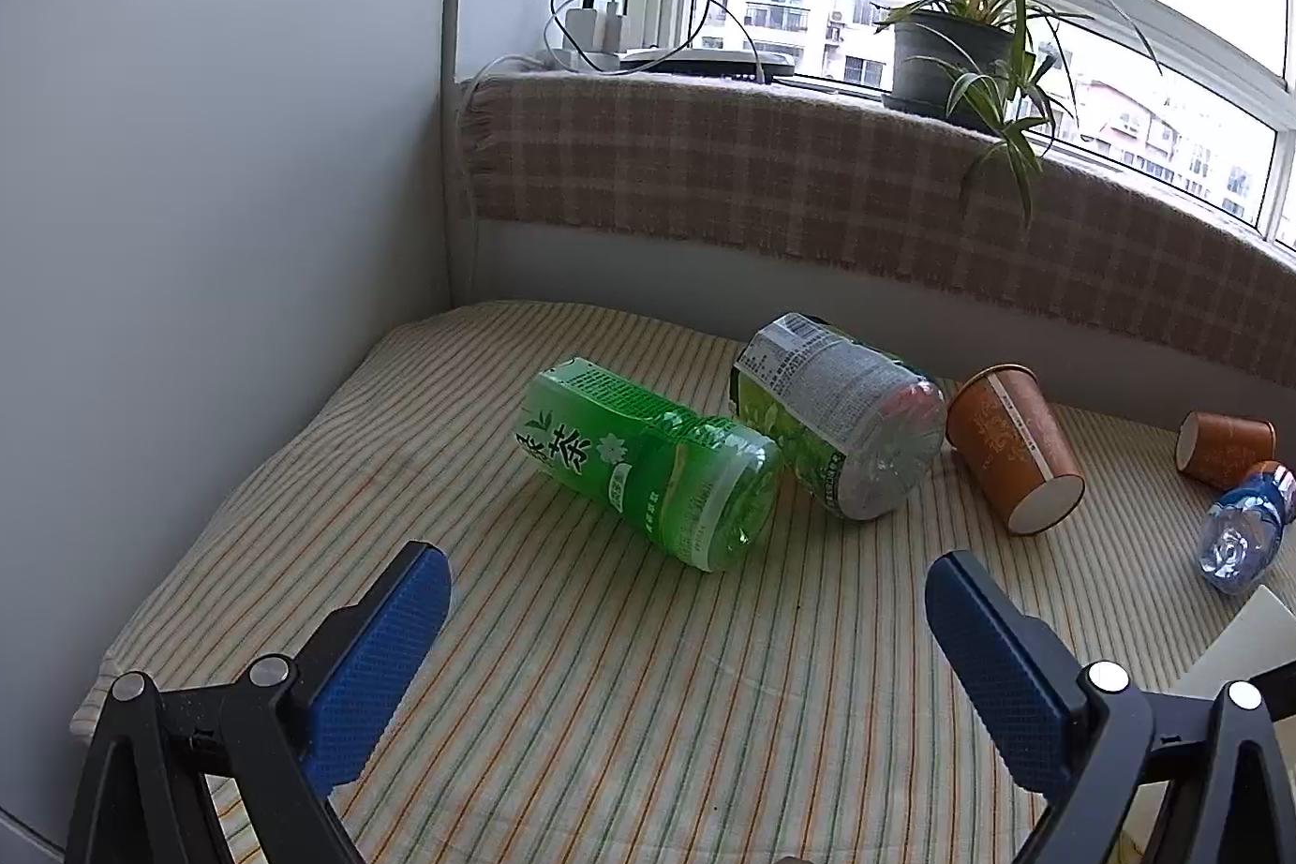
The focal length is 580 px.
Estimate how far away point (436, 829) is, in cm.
13.5
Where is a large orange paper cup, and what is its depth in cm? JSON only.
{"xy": [1000, 424], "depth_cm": 28.9}
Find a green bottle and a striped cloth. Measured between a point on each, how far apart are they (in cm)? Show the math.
Green bottle: pixel (692, 478), depth ≈ 22.5 cm
Striped cloth: pixel (615, 723), depth ≈ 18.5 cm
Offset across the image ≈ 9.2 cm
Depth offset = 22.5 - 18.5 = 4.0 cm
Total distance = √(offset across the image² + depth offset²) = √(9.2² + 4.0²) = 10.0 cm
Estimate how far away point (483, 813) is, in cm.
14.5
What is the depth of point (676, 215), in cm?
45.8
